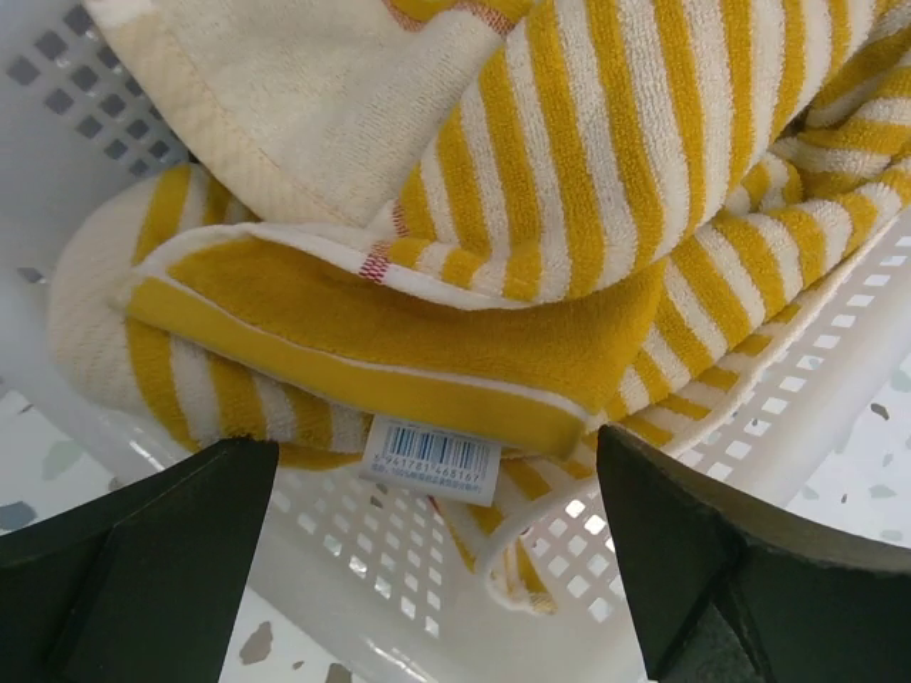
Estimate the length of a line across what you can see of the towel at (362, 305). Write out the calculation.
Real span ≈ 22.0 cm
Opposite edges: (51, 305), (820, 305)
Span in pixels = 820 - 51 = 769 px
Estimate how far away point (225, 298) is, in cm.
13.4
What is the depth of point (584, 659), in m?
0.171
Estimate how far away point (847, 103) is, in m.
0.182
